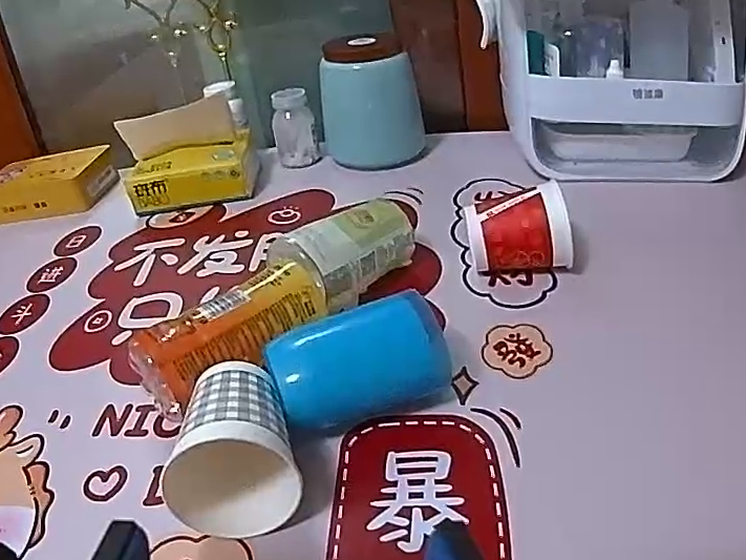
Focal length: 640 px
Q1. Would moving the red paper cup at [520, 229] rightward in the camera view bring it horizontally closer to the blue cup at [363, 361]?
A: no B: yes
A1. A: no

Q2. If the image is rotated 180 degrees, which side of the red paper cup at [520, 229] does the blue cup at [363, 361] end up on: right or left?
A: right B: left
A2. A: right

